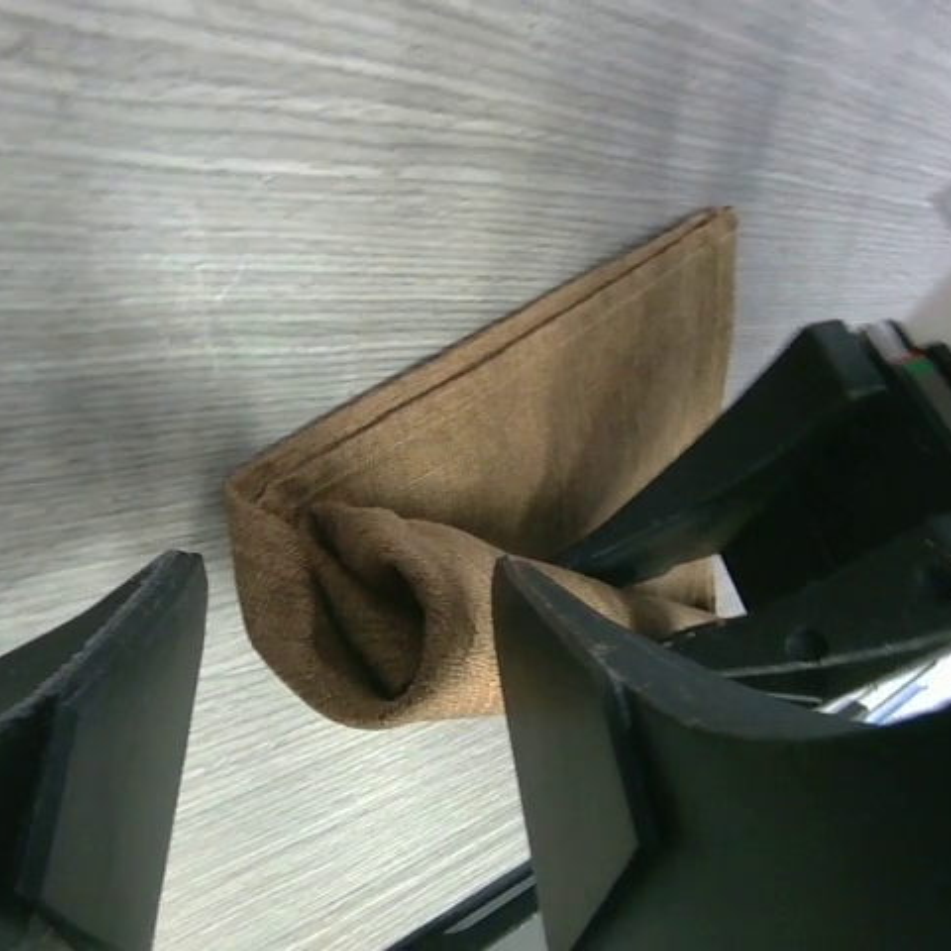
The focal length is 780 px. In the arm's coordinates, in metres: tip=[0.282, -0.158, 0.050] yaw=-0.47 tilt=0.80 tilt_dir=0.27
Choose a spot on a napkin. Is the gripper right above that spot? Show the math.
Napkin: pixel (413, 597)
Spot straight below the gripper: (262, 520)
Gap right in the picture ≈ 0.021 m
Gap up in the picture ≈ -0.014 m
Picture right, in the arm's axes = (cos(yaw), sin(yaw)) = (cos(-0.47), sin(-0.47)) = (0.892, -0.453)
Picture up, in the arm's axes = (-sin(yaw), cos(yaw)) = (0.453, 0.892)
Move = gap right × picture right + gap up × picture up = 0.021 × (0.892, -0.453) + (-0.014) × (0.453, 0.892) = (0.012, -0.022) m
Goal = tip + move = (0.282, -0.158) + (0.012, -0.022) = (0.294, -0.180) m
Distance to move = √(0.012² + (-0.022)²) = 0.025 m
Lined up (within 0.02 m)? 0.025 ≥ 0.02, so no
